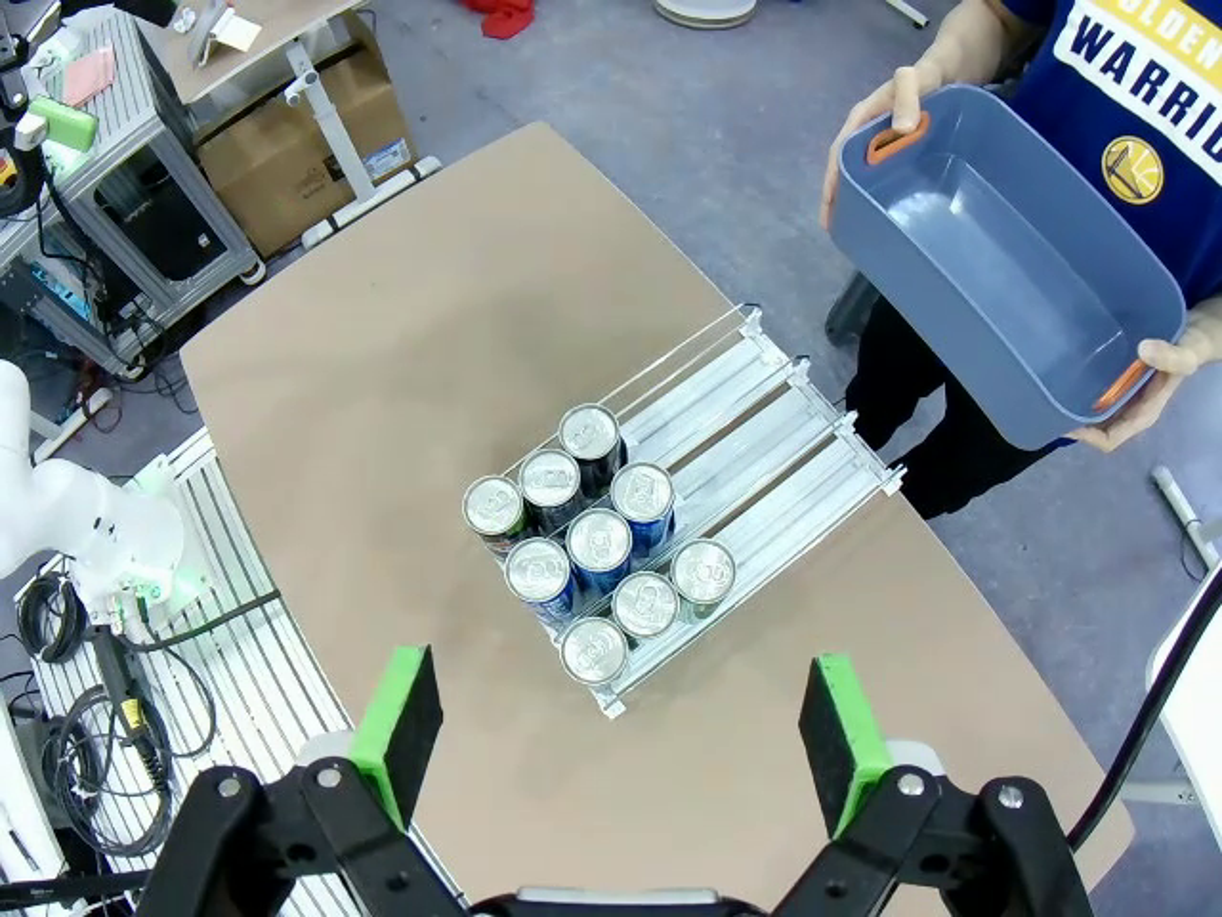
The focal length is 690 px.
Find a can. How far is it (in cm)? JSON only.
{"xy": [600, 535], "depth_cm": 53.5}
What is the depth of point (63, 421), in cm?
176.3
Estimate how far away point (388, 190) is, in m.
1.912
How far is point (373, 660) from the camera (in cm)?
64.9
